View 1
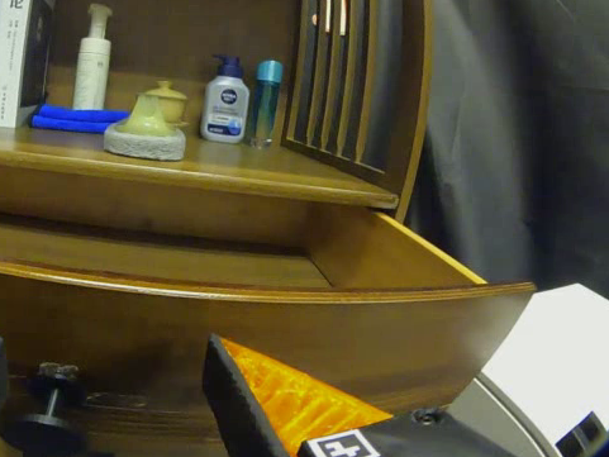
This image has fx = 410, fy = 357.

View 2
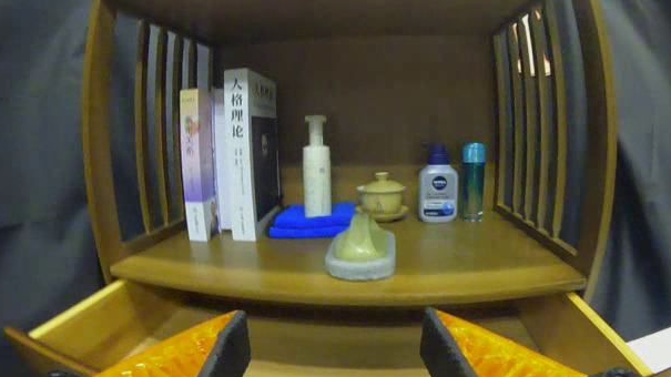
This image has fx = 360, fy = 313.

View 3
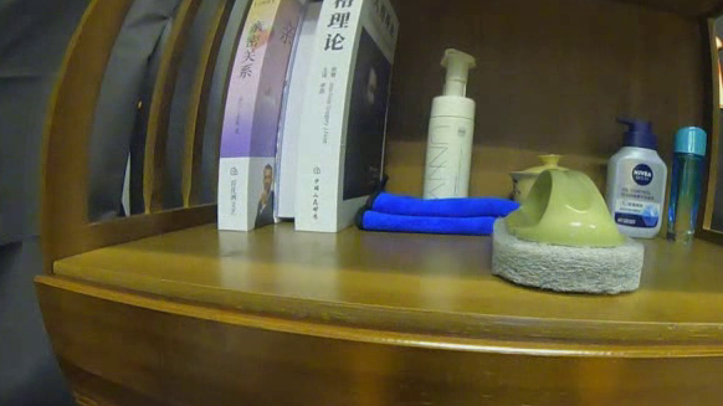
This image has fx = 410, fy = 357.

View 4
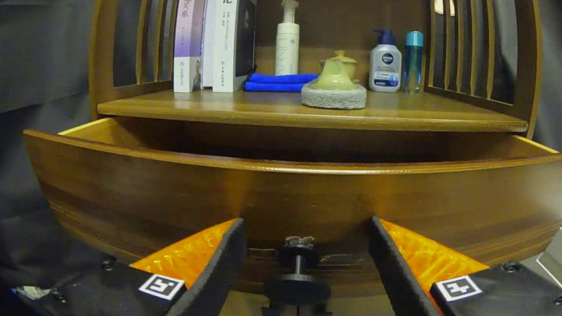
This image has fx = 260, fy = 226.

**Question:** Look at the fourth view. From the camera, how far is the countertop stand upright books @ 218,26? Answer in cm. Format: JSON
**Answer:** {"answer_cm": 34.7}

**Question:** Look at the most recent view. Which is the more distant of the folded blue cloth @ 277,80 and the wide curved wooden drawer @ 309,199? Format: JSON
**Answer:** {"answer": "folded blue cloth"}

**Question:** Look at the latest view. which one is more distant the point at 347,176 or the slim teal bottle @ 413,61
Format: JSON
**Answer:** {"answer": "slim teal bottle @ 413,61"}

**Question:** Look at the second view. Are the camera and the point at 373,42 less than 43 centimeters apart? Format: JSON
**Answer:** {"answer": false}

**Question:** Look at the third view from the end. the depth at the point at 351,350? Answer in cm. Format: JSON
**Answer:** {"answer_cm": 39.8}

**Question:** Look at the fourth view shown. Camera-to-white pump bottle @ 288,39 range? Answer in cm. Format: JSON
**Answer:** {"answer_cm": 42.9}

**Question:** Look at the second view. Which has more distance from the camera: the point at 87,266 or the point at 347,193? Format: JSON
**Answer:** {"answer": "point at 87,266"}

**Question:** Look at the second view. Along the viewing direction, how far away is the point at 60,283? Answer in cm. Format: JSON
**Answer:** {"answer_cm": 69.8}

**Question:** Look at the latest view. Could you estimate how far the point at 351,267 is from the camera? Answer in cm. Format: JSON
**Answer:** {"answer_cm": 16.2}

